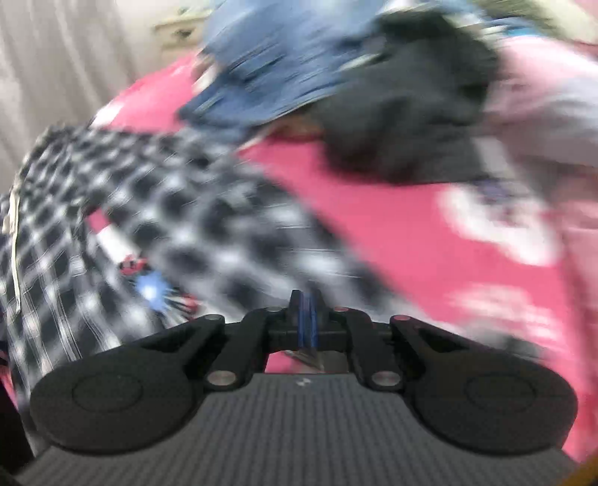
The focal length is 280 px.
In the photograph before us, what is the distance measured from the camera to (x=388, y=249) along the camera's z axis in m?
0.232

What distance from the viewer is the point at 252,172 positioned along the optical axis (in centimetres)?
27.5

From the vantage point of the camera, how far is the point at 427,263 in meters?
0.223

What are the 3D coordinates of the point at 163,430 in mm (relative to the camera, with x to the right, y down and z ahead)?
(-23, 32, 34)

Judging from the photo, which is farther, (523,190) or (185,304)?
(523,190)

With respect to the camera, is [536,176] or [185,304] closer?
[185,304]

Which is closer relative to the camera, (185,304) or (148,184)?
(185,304)

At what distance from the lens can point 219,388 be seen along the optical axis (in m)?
0.049

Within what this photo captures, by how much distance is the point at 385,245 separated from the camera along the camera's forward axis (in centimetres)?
23.5

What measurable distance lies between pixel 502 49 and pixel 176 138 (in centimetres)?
44.1

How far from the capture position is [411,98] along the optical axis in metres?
0.221

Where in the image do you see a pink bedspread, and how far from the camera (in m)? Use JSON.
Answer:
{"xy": [392, 239], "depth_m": 0.238}

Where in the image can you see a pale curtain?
(56, 75)

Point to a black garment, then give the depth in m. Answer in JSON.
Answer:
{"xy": [411, 112], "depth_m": 0.223}

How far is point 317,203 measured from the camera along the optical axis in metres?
0.266

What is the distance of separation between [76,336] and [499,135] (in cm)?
52.4

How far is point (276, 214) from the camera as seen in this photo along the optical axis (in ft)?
0.800

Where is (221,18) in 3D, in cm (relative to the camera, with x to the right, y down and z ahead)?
(-12.6, -33.2, 31.7)

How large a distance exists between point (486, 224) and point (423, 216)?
0.074 m

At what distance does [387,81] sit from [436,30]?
0.365 ft
